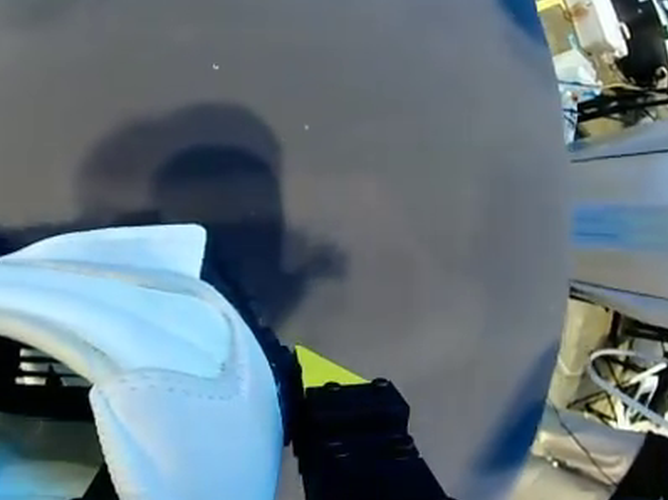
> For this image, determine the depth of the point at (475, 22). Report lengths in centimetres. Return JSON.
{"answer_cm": 22.3}
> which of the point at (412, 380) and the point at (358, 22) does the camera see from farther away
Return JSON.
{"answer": "point at (412, 380)"}
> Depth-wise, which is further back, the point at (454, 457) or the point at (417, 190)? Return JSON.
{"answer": "point at (454, 457)"}
